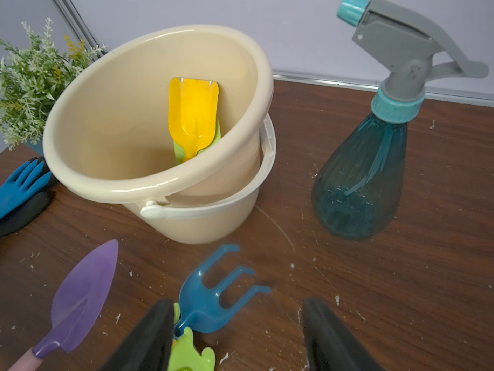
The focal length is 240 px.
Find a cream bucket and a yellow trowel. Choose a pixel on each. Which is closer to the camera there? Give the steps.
Cream bucket: at (105, 183), depth ≈ 17.8 cm
Yellow trowel: at (193, 118), depth ≈ 32.7 cm
Comparison: 17.8 < 32.7
Answer: cream bucket
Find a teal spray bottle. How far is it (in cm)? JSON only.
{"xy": [360, 183], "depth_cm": 22.5}
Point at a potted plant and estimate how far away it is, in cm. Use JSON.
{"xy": [26, 85], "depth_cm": 29.3}
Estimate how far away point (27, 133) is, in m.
0.318
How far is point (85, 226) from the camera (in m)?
0.385
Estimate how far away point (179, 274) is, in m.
0.317
